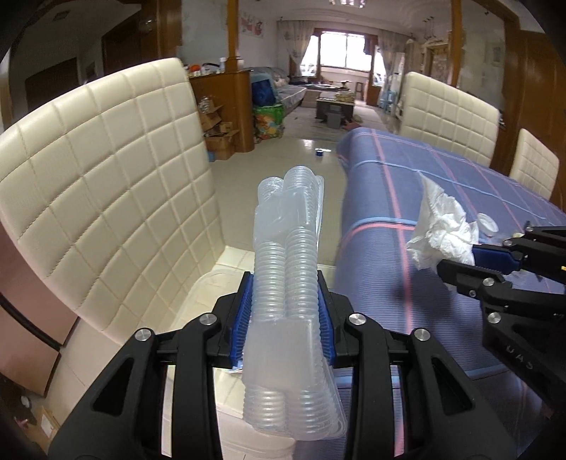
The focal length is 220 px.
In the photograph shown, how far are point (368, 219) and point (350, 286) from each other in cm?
8.7

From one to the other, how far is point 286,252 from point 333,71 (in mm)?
6232

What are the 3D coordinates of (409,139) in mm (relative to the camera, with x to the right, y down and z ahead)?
(334, -229, 469)

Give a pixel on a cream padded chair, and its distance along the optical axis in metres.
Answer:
(99, 197), 0.221 metres

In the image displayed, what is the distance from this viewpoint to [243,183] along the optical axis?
69.44 inches

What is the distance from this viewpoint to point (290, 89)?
12.301ft

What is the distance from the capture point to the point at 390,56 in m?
3.67

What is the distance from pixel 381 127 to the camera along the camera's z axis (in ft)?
10.56

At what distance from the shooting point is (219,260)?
0.58m

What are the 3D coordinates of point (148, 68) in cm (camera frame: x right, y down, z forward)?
(-22.5, -26.7, 24.0)

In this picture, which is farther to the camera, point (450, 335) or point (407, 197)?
point (407, 197)

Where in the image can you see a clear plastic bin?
(198, 304)

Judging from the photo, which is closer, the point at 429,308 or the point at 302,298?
the point at 302,298

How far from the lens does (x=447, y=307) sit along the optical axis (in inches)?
5.69

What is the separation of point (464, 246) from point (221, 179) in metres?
1.87

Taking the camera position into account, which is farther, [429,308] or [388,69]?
[388,69]

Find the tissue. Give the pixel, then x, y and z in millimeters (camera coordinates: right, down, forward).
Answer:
[442, 226], at (107, -1, 117)

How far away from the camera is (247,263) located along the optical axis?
581 millimetres

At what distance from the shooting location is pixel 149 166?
0.985ft

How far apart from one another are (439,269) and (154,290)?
43.1cm
